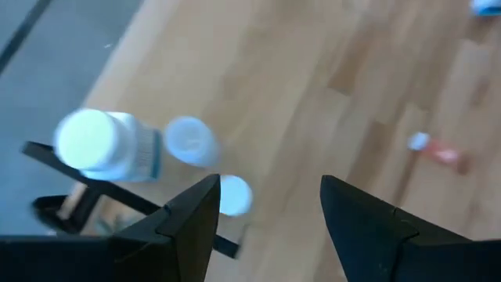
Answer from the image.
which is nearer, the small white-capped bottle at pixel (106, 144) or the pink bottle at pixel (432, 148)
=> the small white-capped bottle
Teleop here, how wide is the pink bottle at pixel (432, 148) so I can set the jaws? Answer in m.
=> 0.029 metres
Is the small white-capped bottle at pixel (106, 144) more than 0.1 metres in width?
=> no
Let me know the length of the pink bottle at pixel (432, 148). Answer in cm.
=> 9.8 centimetres
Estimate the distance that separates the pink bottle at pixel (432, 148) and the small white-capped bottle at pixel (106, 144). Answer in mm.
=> 425 millimetres
